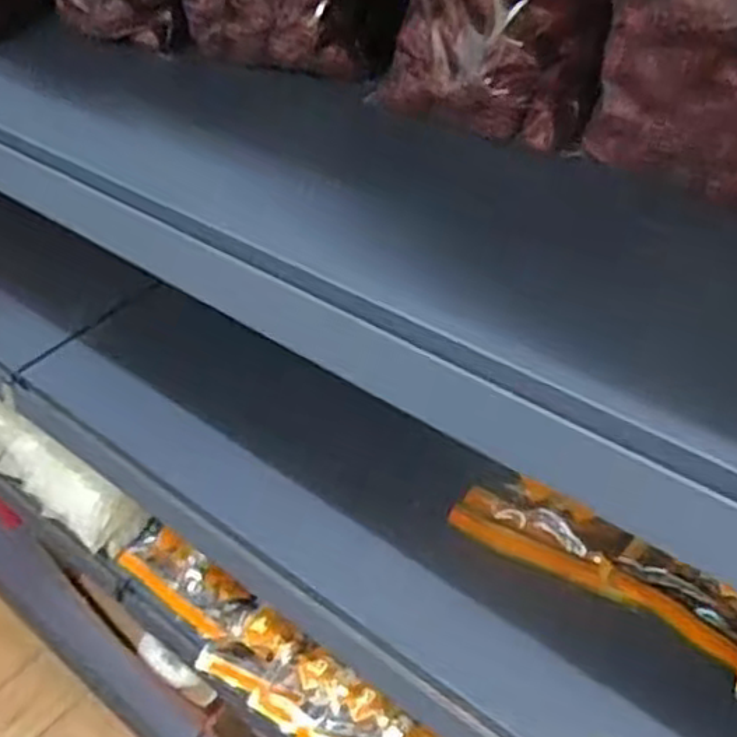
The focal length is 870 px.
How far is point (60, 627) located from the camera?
155.7cm

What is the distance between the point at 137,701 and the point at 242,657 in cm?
53.7

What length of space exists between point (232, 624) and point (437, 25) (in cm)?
76.5

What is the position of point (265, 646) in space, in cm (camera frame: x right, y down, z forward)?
(-11.3, 30.5, 99.0)

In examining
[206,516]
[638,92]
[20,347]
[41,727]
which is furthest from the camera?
[41,727]

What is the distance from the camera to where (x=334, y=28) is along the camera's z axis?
1.655ft

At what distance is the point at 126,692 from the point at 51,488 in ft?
1.663

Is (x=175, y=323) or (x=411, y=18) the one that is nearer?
(x=411, y=18)

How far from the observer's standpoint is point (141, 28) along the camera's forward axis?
0.580m

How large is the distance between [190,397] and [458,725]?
1.451 ft

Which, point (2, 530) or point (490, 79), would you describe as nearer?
point (490, 79)

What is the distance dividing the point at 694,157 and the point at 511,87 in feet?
0.337

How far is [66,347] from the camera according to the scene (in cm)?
86.7

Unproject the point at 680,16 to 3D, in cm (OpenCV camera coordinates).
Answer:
(12.3, -13.9, 33.2)

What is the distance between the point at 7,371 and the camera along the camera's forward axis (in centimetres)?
87.1

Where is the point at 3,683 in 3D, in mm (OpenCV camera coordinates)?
(-631, 543, 1583)

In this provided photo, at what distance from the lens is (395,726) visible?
89.5cm

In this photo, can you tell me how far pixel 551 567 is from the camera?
0.612 meters

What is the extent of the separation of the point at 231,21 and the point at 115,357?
446 mm

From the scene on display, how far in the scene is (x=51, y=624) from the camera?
5.186 feet

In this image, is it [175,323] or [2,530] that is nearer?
[175,323]

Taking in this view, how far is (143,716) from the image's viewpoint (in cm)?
142.7

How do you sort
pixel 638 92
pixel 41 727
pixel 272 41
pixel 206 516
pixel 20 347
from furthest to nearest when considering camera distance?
pixel 41 727
pixel 20 347
pixel 206 516
pixel 272 41
pixel 638 92
